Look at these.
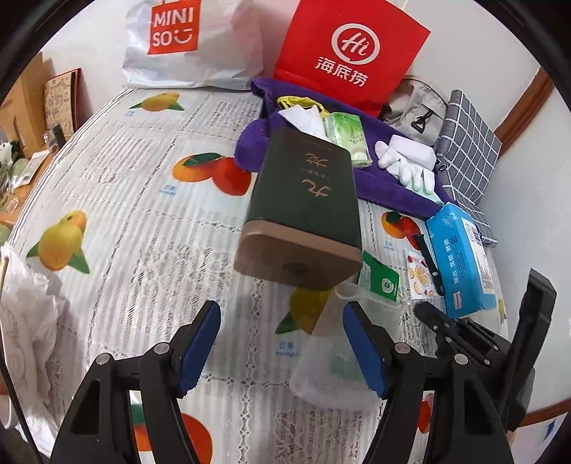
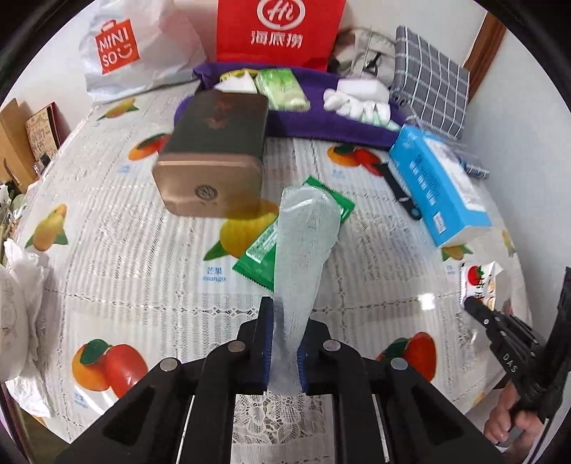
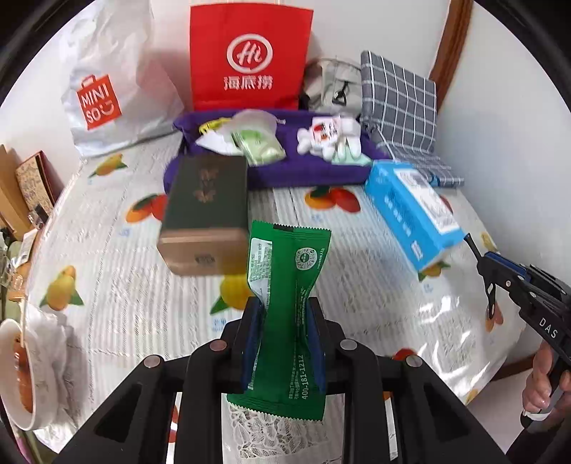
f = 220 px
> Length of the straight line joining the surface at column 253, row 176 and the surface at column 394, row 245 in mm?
About 207 mm.
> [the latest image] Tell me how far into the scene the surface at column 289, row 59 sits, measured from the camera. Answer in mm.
About 308 mm.
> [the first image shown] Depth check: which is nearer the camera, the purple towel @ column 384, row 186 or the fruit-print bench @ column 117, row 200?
The fruit-print bench.
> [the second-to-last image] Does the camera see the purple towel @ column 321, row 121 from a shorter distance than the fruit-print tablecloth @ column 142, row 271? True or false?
False.
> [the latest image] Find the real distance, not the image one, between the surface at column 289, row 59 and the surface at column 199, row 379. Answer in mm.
About 480 mm.
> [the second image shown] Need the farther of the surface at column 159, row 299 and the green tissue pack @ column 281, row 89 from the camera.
The green tissue pack @ column 281, row 89.
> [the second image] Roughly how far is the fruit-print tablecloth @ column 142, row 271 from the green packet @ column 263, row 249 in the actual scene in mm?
About 100 mm.
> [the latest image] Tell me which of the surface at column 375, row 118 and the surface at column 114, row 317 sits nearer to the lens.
The surface at column 114, row 317.
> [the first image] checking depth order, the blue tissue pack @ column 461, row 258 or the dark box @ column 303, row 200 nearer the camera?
The dark box.
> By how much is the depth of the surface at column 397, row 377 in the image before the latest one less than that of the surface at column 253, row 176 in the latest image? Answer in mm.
208 mm.
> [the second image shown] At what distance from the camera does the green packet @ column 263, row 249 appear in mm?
About 168 mm.
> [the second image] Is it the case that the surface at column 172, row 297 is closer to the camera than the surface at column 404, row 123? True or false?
True.
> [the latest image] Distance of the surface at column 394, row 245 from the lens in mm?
About 270 mm.
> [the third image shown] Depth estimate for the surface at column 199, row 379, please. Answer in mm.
About 57 mm.
